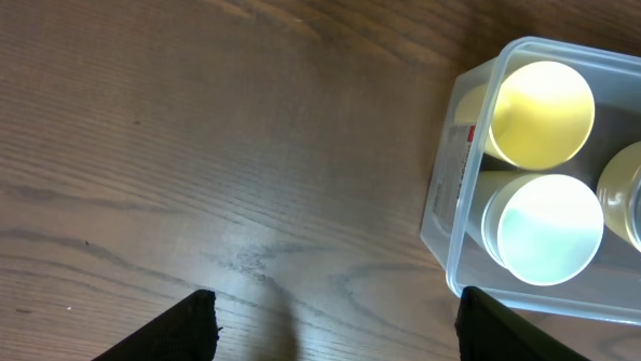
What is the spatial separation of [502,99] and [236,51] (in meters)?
0.242

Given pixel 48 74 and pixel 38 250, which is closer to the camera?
pixel 48 74

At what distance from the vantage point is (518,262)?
23.7 cm

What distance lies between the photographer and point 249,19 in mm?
302

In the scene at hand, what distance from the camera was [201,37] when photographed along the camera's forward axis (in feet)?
0.993

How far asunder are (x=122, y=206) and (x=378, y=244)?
24.0cm

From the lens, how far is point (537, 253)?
0.237 meters

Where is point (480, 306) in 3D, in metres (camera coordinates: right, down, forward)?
(0.038, 0.030, 0.081)

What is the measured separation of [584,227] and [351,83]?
0.692 ft

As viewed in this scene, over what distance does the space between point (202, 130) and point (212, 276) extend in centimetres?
13.8

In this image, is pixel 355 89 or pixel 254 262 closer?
pixel 355 89

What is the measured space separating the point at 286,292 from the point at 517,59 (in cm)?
27.7

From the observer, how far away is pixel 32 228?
1.053 ft

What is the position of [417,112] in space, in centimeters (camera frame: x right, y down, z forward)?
(9.0, -6.2, 32.3)

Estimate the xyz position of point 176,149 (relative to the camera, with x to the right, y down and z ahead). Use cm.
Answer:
(-12.9, -2.7, 31.7)

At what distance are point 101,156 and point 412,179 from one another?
0.283 meters

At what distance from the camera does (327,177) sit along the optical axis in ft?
1.077

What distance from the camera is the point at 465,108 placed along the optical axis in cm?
27.4

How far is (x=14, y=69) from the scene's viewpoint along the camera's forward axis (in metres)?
0.299

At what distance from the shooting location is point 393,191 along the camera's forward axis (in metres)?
0.334

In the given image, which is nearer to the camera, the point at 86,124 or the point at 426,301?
the point at 86,124
